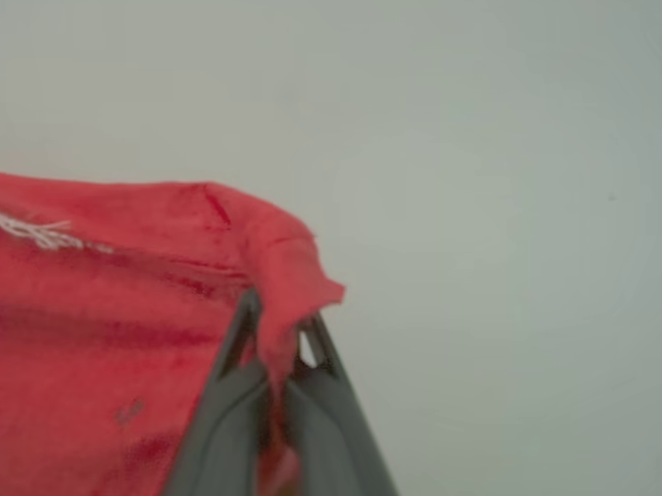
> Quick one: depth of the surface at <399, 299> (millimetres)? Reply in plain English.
It's 342mm away.
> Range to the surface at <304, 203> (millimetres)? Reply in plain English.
I'd estimate 324mm.
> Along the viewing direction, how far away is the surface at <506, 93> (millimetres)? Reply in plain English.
325mm.
